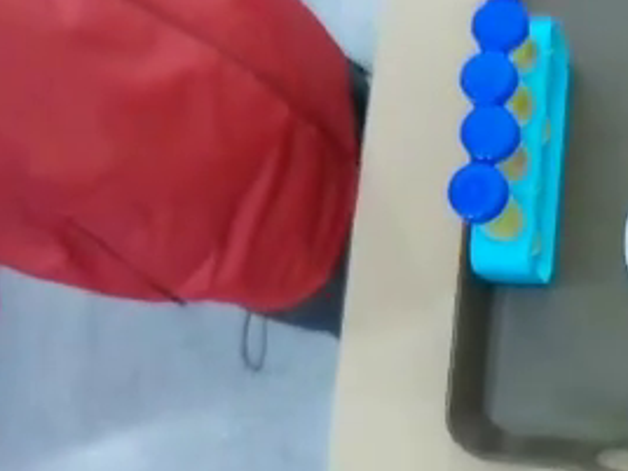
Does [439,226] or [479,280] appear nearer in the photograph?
[479,280]

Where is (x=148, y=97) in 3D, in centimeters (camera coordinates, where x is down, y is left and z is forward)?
(-9.9, 12.0, 60.0)

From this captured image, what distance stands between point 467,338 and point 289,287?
0.30m

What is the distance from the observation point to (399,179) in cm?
62.8

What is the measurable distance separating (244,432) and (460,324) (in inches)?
47.69

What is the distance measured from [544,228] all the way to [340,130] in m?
0.31

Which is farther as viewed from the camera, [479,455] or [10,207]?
[10,207]

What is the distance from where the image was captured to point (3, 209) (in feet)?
1.90

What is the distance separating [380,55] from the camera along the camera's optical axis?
26.04 inches

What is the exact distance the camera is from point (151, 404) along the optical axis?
1.81 meters

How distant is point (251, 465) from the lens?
5.448ft

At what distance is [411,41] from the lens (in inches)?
25.69

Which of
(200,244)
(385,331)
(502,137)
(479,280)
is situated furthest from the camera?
(200,244)

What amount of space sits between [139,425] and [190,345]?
0.21 m

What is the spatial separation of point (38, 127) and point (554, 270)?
1.174ft

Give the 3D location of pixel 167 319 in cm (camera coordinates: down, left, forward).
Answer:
(17.8, 32.4, 185.0)

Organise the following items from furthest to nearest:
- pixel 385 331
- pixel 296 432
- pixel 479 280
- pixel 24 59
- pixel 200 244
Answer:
1. pixel 296 432
2. pixel 200 244
3. pixel 385 331
4. pixel 479 280
5. pixel 24 59

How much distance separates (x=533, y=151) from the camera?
52.6 cm

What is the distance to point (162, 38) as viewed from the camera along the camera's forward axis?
60.4cm

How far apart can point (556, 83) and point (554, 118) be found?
2.5 centimetres

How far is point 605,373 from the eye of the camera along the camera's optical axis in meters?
0.52

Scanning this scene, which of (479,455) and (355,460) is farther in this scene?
(355,460)

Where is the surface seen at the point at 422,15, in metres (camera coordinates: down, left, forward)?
(-0.174, -0.081, 0.654)
